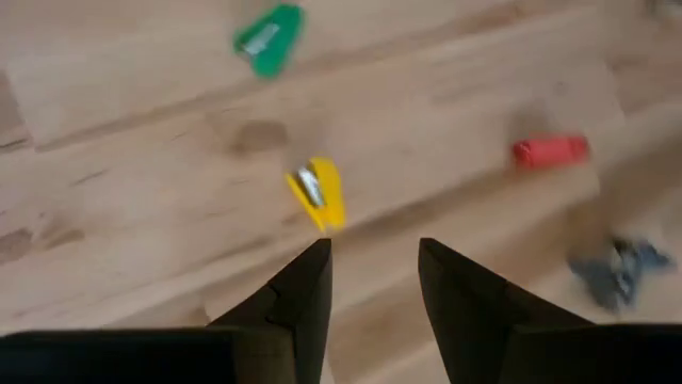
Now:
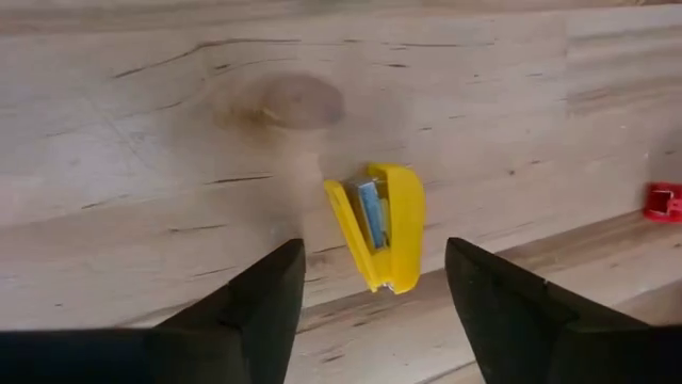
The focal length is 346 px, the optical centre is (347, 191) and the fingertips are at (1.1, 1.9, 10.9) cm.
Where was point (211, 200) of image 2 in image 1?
[223, 195]
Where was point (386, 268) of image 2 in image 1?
[326, 216]
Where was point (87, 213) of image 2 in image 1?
[158, 212]
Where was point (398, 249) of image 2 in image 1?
[331, 205]
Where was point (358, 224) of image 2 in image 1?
[305, 194]
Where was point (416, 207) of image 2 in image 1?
[335, 180]
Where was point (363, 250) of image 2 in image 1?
[310, 208]
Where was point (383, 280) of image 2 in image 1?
[326, 224]
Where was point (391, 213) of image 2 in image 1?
[321, 185]
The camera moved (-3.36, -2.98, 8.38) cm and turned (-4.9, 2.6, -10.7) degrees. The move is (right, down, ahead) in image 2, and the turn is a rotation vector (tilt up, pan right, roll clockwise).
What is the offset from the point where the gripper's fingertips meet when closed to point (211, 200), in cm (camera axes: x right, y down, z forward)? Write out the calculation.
Match in image 1: (223, 195)
Lens distortion: small
With the camera's turn undone = (223, 195) rotated by (4.9, -2.6, 10.7) degrees = (209, 140)
Disparity in y = 140 - 200 = -60 px
Pixels from centre = 140 - 191 = -51 px
Depth = (focal length * move down - pixels from centre * move ahead) / disparity = (346 * (-2.98) - (-51) * 8.38) / (-60) = (-1031.08 - (-427.38)) / (-60) = -603.7 / (-60) = 10.1 cm
Right of the camera = (x - centre x) * depth / focal length = (211 - 347) * 10.1 / 346 = -4.0 cm
Down from the camera = (y - centre y) * depth / focal length = (200 - 191) * 10.1 / 346 = 0.3 cm
Offset = (right, down, depth) - fingertips = (-4.0, 0.3, 10.1) - (1.1, 1.9, 10.9) = (-5.1, -1.6, -0.8) cm
Between the fingers? no
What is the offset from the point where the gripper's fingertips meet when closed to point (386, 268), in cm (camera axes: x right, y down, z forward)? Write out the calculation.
Match in image 1: (326, 216)
Lens distortion: small
With the camera's turn undone = (326, 216) rotated by (4.9, -2.6, 10.7) degrees = (309, 181)
Disparity in y = 181 - 268 = -87 px
Pixels from centre = 181 - 191 = -10 px
Depth = (focal length * move down - pixels from centre * move ahead) / disparity = (346 * (-2.98) - (-10) * 8.38) / (-87) = (-1031.08 - (-83.8)) / (-87) = -947.28 / (-87) = 10.9 cm
Right of the camera = (x - centre x) * depth / focal length = (386 - 347) * 10.9 / 346 = 1.2 cm
Down from the camera = (y - centre y) * depth / focal length = (268 - 191) * 10.9 / 346 = 2.4 cm
Offset = (right, down, depth) - fingertips = (1.2, 2.4, 10.9) - (1.1, 1.9, 10.9) = (0.1, 0.5, 0.0) cm
Between the fingers? yes
